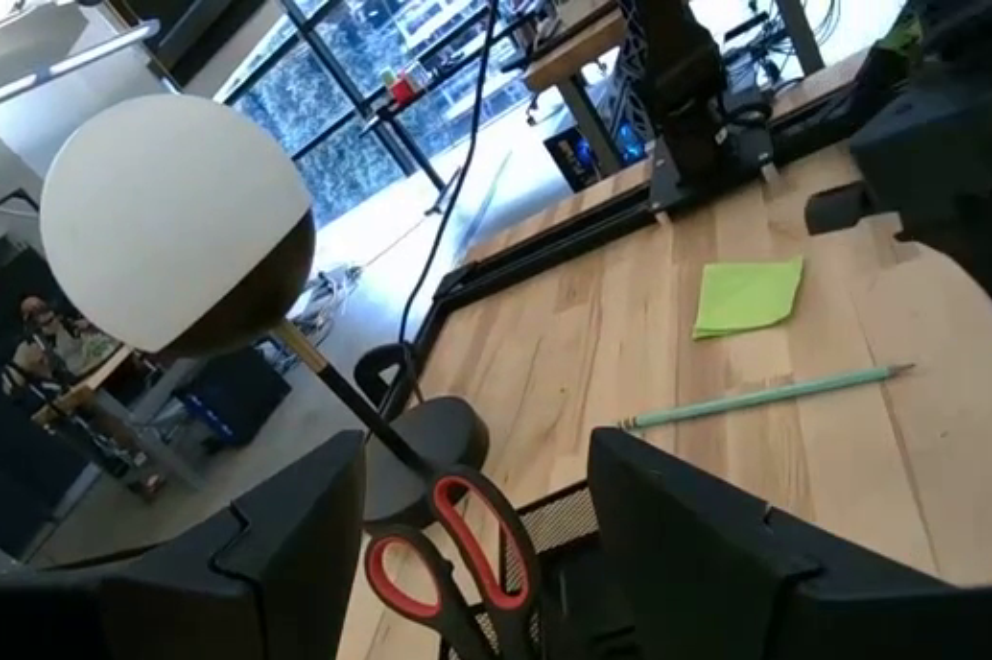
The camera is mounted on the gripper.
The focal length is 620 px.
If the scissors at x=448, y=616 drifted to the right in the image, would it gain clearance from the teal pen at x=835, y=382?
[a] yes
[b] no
b
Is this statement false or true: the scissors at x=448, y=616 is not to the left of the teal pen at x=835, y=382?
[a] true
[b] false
b
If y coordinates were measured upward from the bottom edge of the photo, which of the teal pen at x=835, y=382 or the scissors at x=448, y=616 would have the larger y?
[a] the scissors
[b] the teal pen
b
